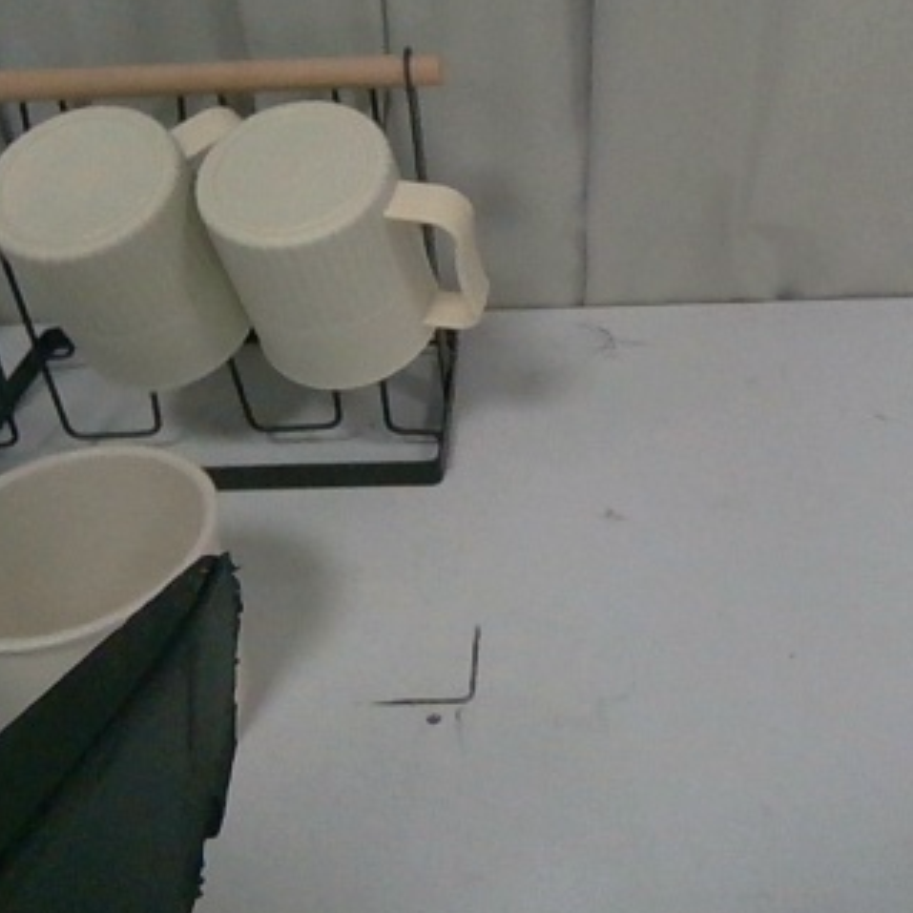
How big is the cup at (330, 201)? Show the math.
Real span ≈ 11.5 cm
Opposite edges: (285, 108), (408, 363)
Span in pixels = √((408 − 285)² + (363 − 108)²) = 283 px
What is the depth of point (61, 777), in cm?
7.2
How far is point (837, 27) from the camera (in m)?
0.54
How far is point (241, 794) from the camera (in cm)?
38.0
